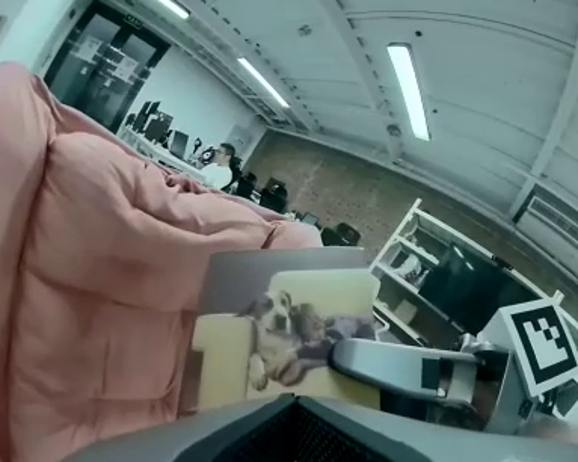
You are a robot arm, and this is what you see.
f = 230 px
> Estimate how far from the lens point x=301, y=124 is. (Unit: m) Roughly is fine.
approx. 5.1 m
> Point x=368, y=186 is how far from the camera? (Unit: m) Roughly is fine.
approx. 4.0 m
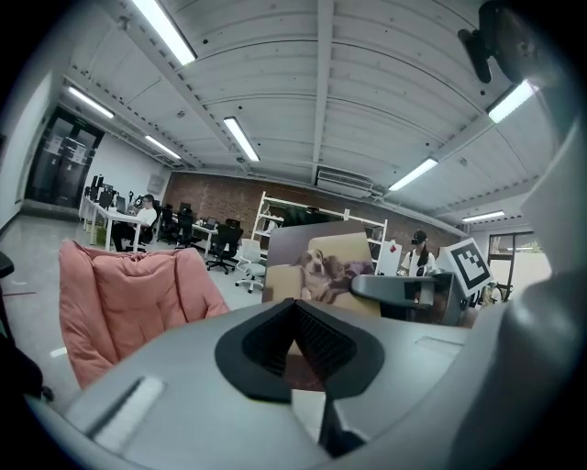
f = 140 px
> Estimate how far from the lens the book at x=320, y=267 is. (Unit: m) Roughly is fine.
approx. 0.2 m
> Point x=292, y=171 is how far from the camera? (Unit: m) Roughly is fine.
approx. 3.8 m
